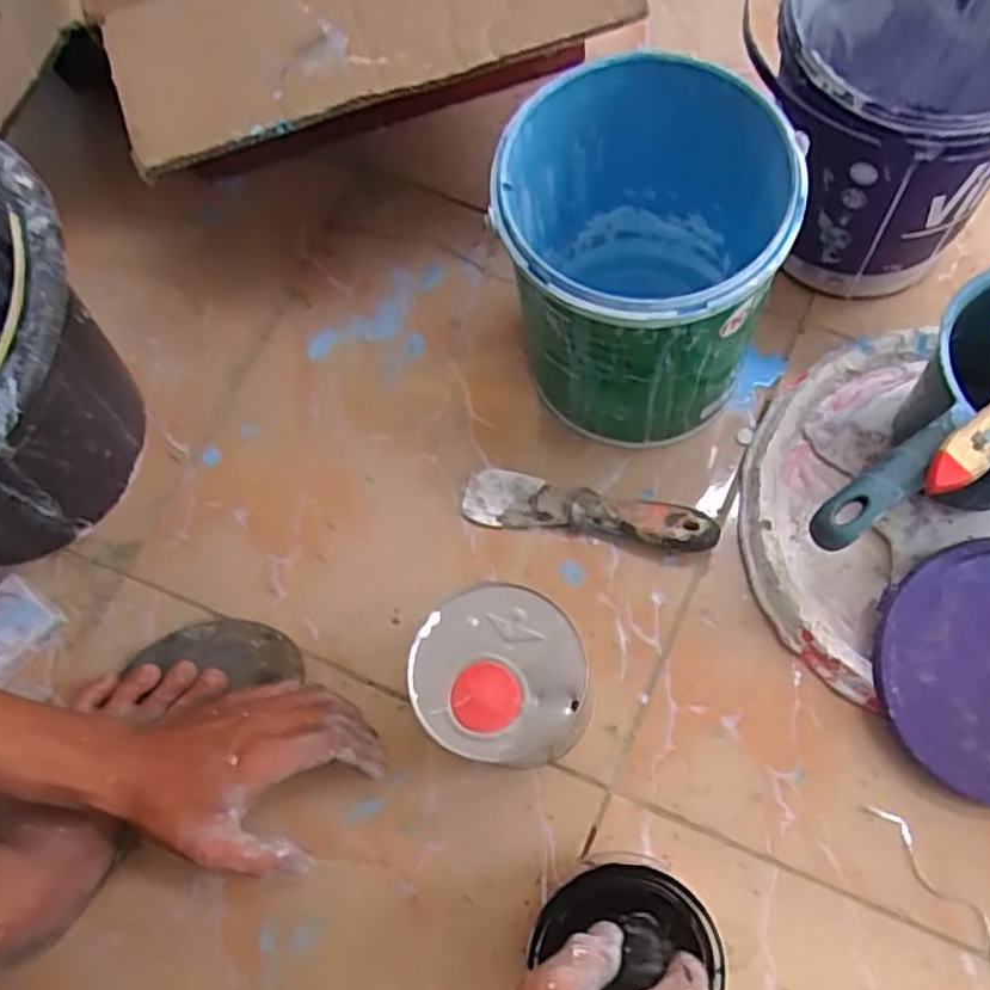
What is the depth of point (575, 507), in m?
0.580
